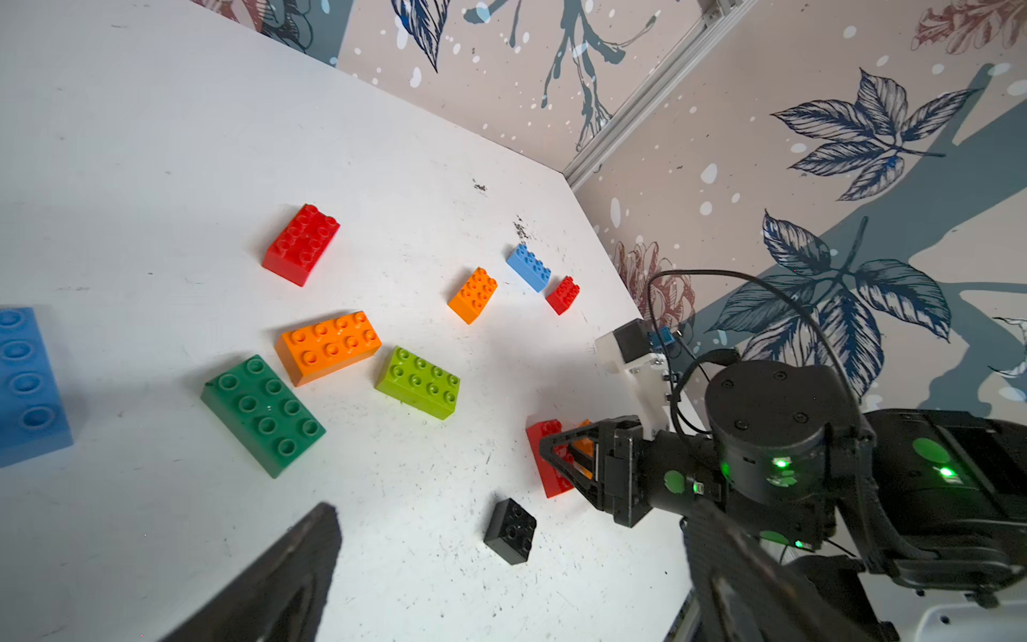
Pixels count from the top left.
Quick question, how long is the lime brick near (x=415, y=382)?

Probably 6.4 centimeters.

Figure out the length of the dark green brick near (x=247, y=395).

I'd say 6.2 centimeters.

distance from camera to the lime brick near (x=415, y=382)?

Its depth is about 29.0 centimeters.

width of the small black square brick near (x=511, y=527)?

roughly 3.5 centimeters

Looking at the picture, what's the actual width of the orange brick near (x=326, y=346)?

The orange brick near (x=326, y=346): about 3.5 centimeters.

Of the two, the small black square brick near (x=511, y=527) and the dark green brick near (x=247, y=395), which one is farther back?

My answer is the small black square brick.

